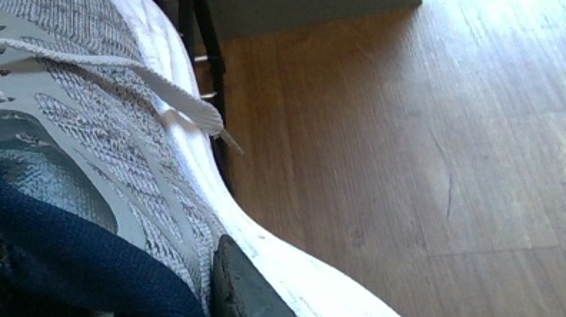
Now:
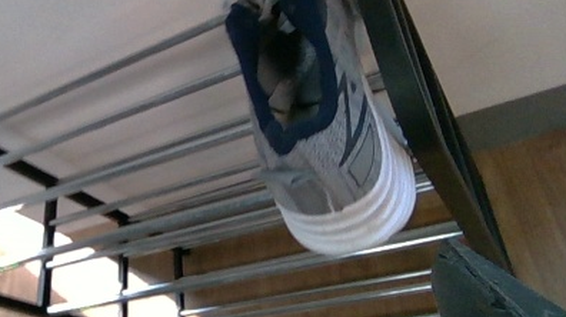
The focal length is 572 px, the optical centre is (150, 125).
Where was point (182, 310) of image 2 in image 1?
out of view
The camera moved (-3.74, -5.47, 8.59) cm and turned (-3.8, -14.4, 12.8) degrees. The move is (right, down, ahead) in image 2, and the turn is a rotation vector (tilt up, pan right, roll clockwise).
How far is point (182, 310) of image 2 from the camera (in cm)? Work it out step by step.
Match in image 1: out of view, so can't triangulate
Depth by eye ≈ 91.2 cm
